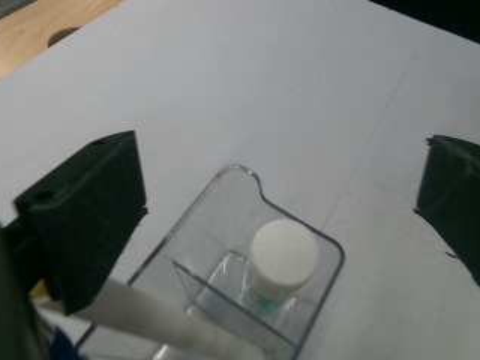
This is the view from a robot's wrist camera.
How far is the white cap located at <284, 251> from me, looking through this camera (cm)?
12 cm
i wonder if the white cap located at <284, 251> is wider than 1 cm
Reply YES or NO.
YES
